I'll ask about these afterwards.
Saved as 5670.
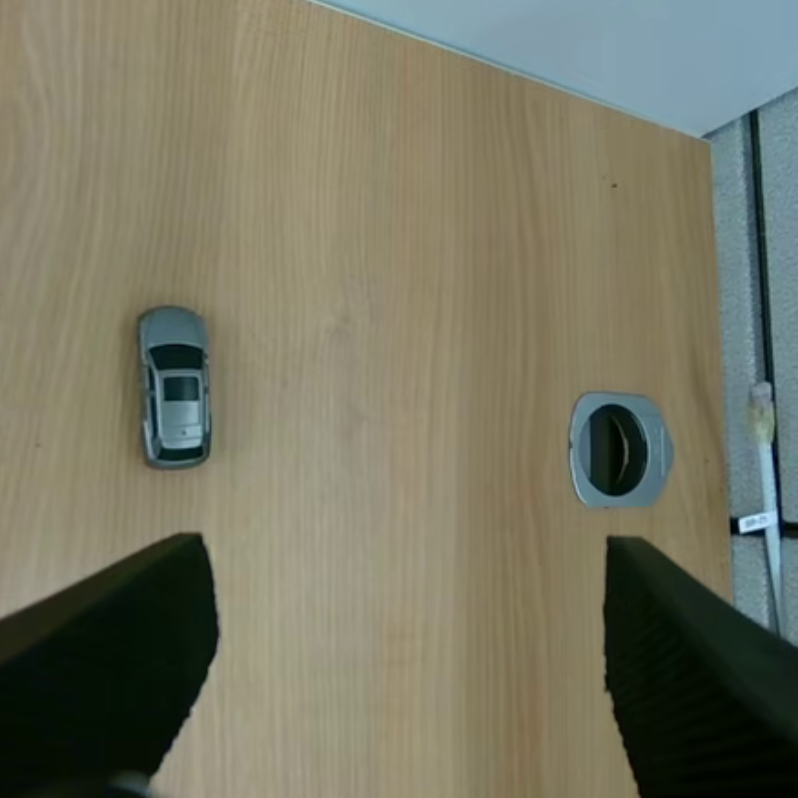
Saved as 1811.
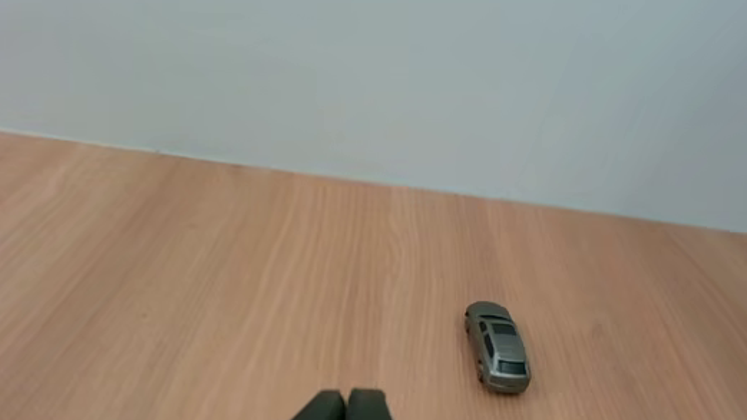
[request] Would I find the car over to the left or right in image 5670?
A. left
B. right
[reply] A.
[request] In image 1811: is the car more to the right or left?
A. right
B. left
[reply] A.
